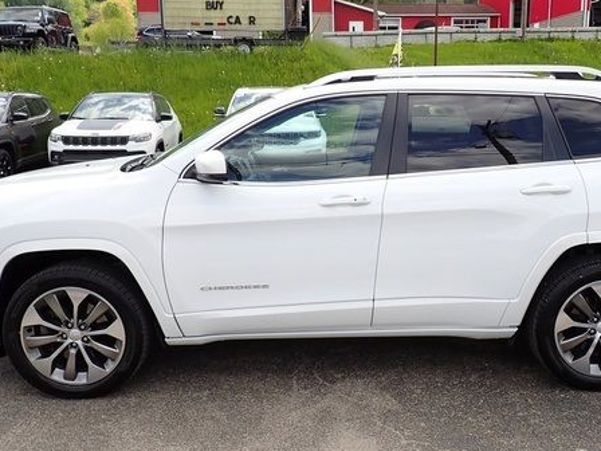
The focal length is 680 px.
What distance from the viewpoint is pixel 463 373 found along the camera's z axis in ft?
13.6

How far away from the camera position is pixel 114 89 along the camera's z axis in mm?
20824

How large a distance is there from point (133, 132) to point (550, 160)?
9428mm

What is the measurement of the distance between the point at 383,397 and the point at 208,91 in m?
18.3

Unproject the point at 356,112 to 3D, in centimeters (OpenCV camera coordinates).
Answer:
(32, -64, 386)

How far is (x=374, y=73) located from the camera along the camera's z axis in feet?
13.6

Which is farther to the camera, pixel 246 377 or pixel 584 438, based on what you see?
pixel 246 377

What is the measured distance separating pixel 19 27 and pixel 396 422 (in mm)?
22826

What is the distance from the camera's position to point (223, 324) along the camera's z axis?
3.79 m

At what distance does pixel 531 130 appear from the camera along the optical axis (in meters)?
3.81

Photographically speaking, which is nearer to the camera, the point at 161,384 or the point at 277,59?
the point at 161,384

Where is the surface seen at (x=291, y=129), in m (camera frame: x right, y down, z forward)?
(-0.05, -0.54, 3.84)

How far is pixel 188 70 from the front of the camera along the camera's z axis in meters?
21.8

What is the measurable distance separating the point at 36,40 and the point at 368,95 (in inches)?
869

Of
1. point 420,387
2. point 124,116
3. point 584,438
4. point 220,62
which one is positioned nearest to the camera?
point 584,438

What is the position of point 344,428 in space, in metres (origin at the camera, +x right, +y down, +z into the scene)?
(0.23, 1.06, 3.53)

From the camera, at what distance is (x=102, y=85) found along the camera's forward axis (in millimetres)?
21066

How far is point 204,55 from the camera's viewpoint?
22373mm

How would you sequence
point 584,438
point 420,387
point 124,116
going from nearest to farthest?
point 584,438 → point 420,387 → point 124,116

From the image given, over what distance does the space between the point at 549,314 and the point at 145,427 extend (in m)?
2.28

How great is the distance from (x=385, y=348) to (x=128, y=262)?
6.06ft

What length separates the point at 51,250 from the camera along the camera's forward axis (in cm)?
376
